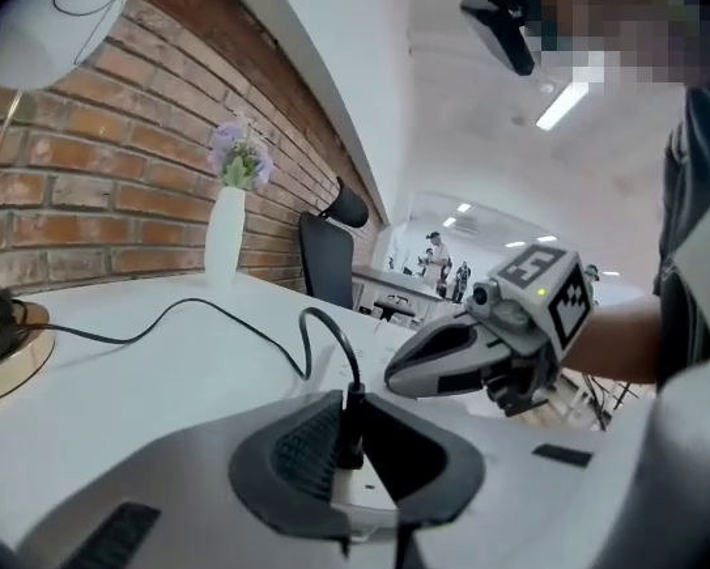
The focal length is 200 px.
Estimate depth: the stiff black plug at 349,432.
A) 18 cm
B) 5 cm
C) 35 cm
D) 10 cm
D

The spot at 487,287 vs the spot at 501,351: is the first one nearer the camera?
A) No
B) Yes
A

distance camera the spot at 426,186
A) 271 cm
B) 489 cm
A

